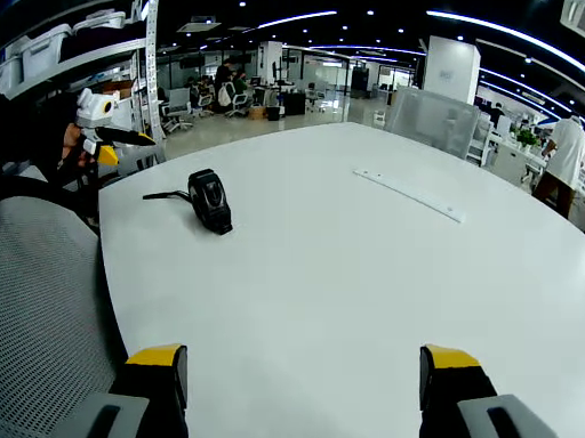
Operator: Kindly provide the distance between the spot at column 374, row 40 and the tape measure at pixel column 209, row 200. [inches] Round it. Write numbers in words.
Robot: Two hundred eighty-seven inches
Operator: Depth of the spot at column 234, row 383 from the viewer, in inches? Round it. Write numbers in words.
Robot: Seven inches
Operator: Measure how far the spot at column 273, row 259 and the spot at column 393, row 291 are from each other. [inches] Round it. Write numbers in words.
Robot: Seven inches
Operator: Which is further into the scene, the tape measure at pixel column 209, row 200 or the spot at column 374, row 40?
Robot: The spot at column 374, row 40
Operator: Next, the distance between the spot at column 379, row 135 and the spot at column 190, row 323. [inches] Round it. Write numbers in words.
Robot: Forty-one inches
